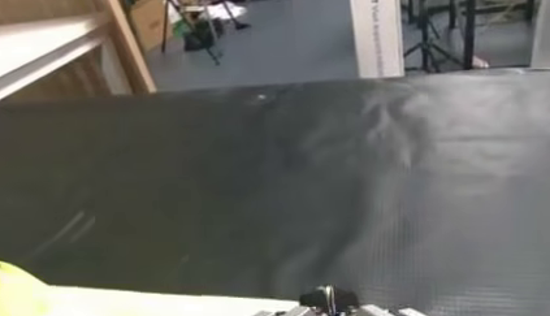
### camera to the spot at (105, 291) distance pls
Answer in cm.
25.6

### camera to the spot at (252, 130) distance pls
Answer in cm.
40.7

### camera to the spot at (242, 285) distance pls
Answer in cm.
24.3

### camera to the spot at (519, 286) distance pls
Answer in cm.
20.0

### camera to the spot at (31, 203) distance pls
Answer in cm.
37.6

